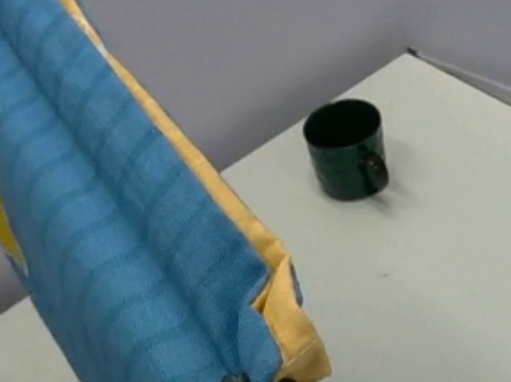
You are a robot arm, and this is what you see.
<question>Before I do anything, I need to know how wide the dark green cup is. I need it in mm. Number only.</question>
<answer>84</answer>
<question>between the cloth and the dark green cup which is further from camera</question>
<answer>dark green cup</answer>
